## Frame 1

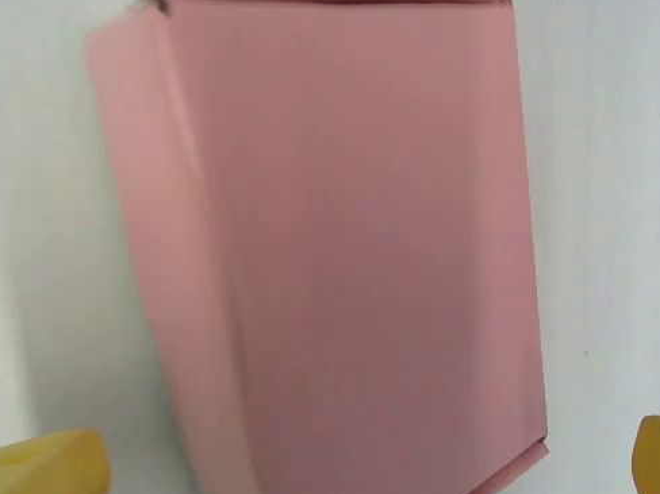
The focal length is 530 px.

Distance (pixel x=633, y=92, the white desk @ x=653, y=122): 2.5 cm.
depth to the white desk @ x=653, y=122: 25.7 cm.
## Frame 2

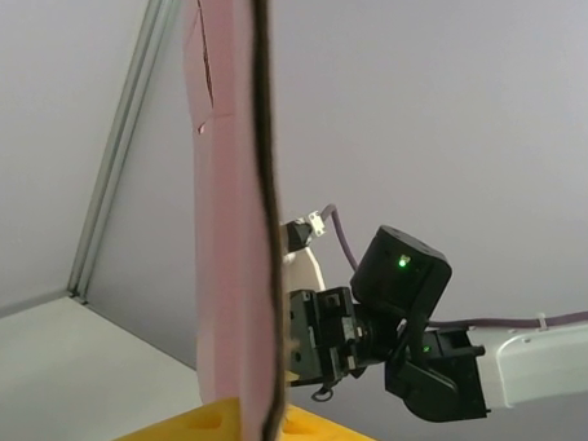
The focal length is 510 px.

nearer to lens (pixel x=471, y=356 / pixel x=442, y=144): Pixel x=471, y=356.
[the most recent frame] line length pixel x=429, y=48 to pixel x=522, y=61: 12.0 cm.
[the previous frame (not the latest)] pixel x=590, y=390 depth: 25.9 cm.
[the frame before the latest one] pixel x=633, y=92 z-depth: 24.4 cm.
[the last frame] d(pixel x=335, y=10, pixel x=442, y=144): 24.5 cm.
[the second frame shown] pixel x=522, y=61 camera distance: 69.8 cm.
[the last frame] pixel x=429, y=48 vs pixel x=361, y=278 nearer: Pixel x=361, y=278.
